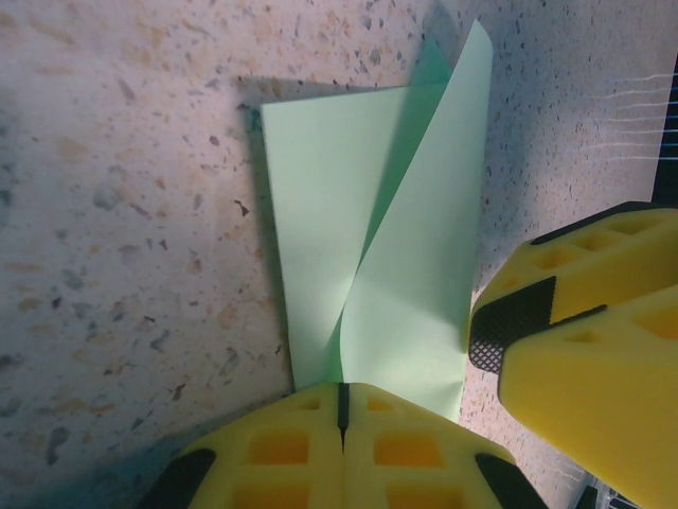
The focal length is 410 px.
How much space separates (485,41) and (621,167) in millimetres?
271

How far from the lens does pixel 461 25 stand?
0.116 meters

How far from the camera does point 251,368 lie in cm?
7.8

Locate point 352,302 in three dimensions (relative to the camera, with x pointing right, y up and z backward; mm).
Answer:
(3, -11, -95)

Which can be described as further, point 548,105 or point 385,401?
point 548,105

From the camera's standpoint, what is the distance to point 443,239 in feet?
0.386

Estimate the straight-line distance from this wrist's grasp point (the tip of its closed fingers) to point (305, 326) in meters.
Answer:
0.022

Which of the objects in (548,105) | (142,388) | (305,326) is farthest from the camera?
(548,105)

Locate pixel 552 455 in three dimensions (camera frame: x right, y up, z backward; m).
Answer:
(0.156, -0.147, -0.297)

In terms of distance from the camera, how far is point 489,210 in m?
0.149

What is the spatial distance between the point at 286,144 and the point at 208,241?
2.3 centimetres

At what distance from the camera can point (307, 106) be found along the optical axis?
0.079 meters

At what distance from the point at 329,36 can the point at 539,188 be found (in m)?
0.142

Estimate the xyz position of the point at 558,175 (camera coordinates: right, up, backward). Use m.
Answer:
(0.111, 0.039, -0.206)

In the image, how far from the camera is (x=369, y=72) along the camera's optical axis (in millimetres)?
90

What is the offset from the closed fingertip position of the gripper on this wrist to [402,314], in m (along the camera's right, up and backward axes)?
(0.015, 0.019, -0.014)

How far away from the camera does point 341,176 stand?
89 millimetres

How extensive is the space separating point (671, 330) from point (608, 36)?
0.772 feet

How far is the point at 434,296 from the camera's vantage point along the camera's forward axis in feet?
0.383

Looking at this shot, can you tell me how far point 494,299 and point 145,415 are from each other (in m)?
0.076

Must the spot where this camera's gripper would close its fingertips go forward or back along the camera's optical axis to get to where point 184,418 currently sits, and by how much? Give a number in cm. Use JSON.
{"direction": "back", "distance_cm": 2.4}

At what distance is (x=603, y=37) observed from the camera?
230 mm

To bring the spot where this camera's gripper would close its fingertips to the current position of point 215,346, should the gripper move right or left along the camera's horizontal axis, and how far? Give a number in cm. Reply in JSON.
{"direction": "left", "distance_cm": 2.3}

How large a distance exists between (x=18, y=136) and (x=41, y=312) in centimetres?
2.2

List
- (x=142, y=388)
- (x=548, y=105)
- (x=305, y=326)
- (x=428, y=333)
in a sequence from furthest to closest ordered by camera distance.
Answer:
1. (x=548, y=105)
2. (x=428, y=333)
3. (x=305, y=326)
4. (x=142, y=388)

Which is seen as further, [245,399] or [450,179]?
[450,179]

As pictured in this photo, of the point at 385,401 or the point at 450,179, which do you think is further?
the point at 450,179
